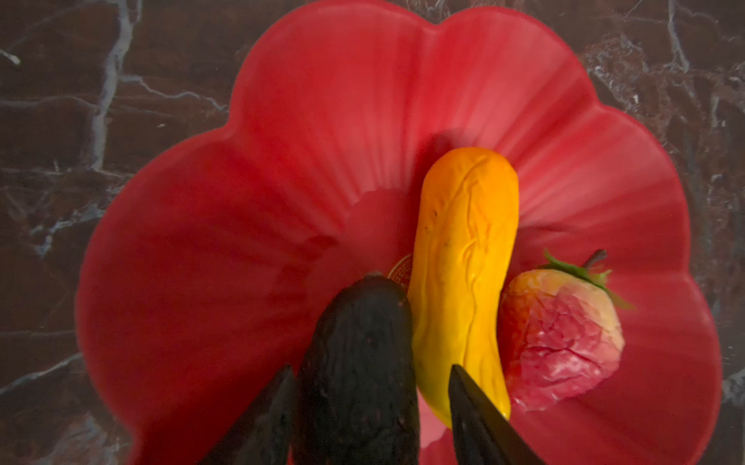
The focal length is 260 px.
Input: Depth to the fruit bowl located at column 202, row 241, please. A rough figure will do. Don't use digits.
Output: Ninety millimetres
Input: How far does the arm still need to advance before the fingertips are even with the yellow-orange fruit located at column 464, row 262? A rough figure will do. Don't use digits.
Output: Thirty millimetres
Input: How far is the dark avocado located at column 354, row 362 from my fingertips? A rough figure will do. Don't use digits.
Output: Ten millimetres
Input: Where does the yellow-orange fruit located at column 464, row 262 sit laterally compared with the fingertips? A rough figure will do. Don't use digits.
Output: Forty millimetres to the right
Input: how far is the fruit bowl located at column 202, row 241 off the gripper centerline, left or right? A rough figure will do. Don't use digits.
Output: Fifty-seven millimetres to the left
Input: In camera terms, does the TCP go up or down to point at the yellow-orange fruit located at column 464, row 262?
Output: Up
